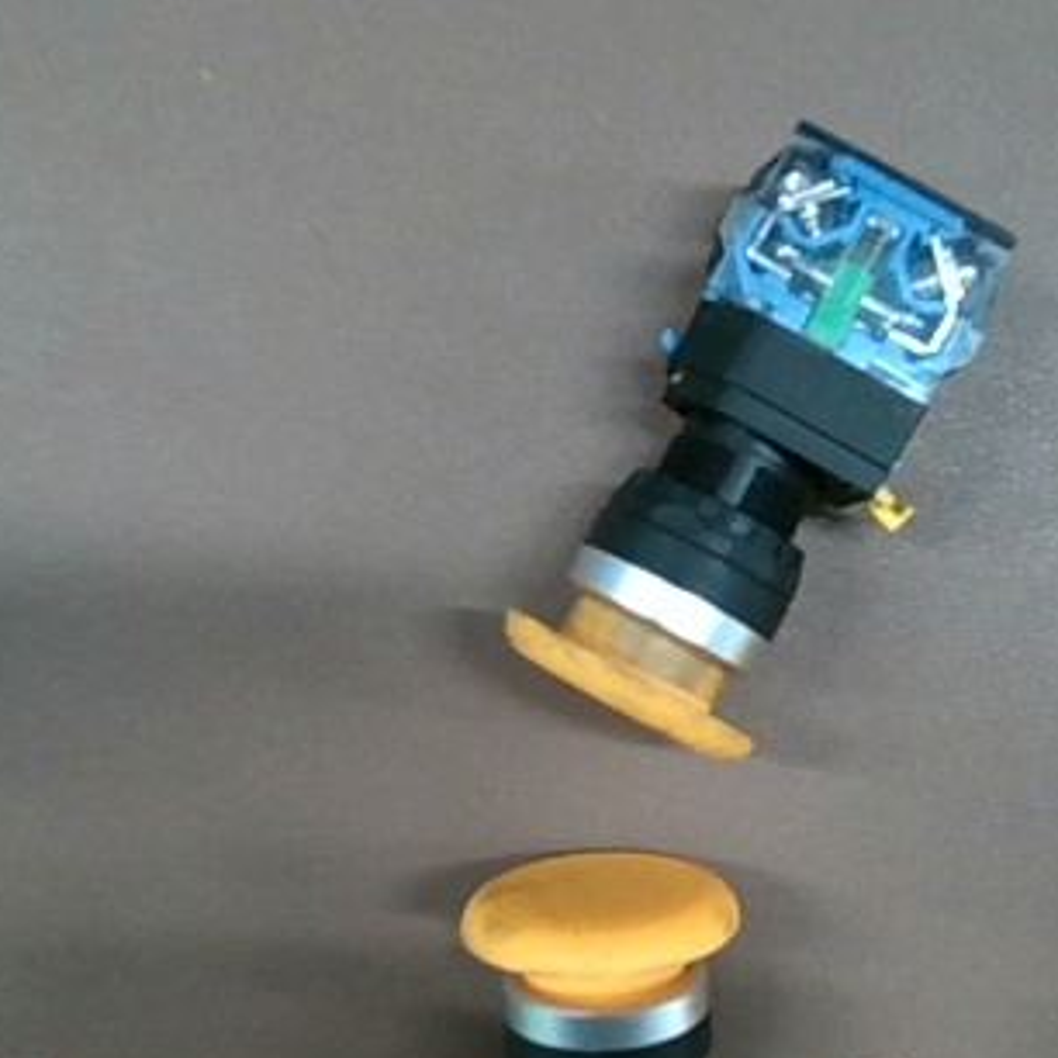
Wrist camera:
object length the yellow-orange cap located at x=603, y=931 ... 0.037 metres
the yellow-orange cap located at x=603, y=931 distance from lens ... 0.178 metres
